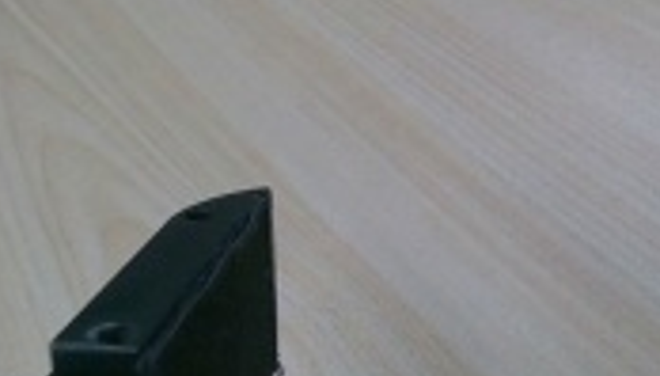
Point (24, 214) is at a depth of 22 centimetres.
Seen from the camera, of point (487, 320) and point (282, 146) the further one is point (282, 146).
Seen from the camera, point (381, 218) lies at a depth of 17 centimetres.
The segment joining point (24, 214) and point (282, 146) has a length of 7 centimetres.
Point (206, 112) appears at a camera distance of 22 centimetres.
Seen from the camera, of point (282, 180) and point (582, 355) the further one is point (282, 180).
